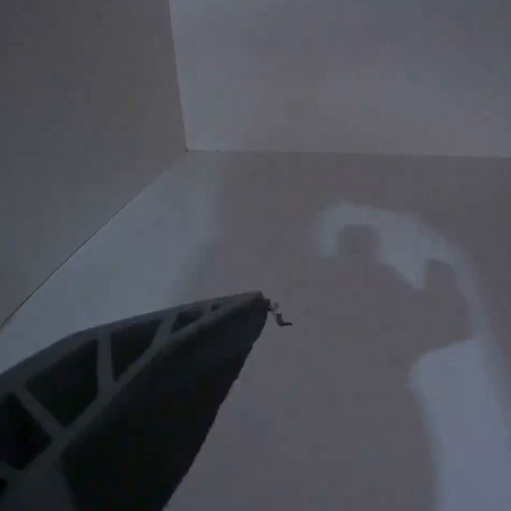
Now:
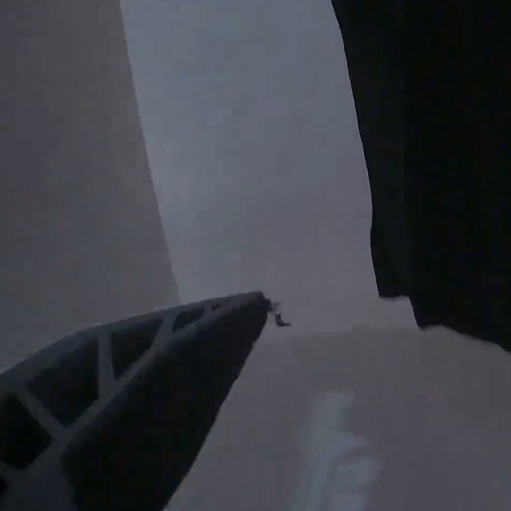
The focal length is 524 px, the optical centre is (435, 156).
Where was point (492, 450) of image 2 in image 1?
[495, 263]
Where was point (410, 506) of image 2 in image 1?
[420, 298]
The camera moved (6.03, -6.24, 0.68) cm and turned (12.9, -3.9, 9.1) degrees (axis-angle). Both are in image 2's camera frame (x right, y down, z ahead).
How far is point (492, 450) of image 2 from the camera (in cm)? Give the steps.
Match in image 1: (495, 263)
Lens distortion: too large to triangulate
Estimated depth ≈ 42.7 cm
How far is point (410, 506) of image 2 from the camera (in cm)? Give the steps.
Match in image 1: (420, 298)
Lens distortion: too large to triangulate
Estimated depth ≈ 37.4 cm
